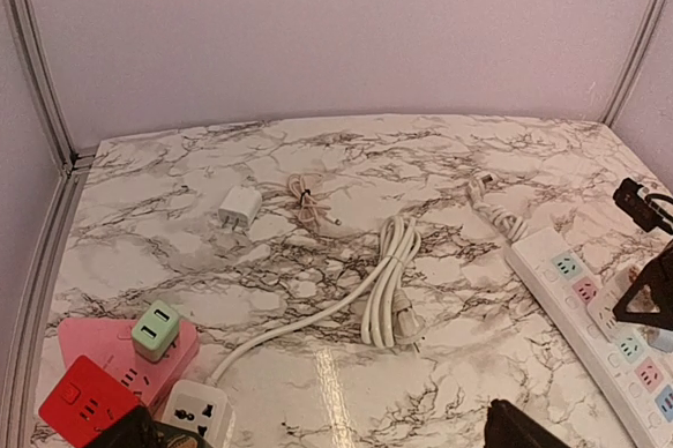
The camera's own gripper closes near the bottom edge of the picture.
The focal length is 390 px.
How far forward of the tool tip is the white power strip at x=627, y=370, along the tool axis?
15.9 cm or so.
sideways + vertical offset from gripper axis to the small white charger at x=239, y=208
The gripper should go 9.4 cm left and 8.0 cm down.
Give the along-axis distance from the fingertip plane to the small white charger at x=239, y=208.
Approx. 35.8 cm.
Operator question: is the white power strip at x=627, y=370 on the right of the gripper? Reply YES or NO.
YES
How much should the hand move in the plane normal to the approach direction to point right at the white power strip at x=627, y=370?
The in-plane displacement from the gripper axis to the white power strip at x=627, y=370 amounts to 33.5 cm right and 18.4 cm down.
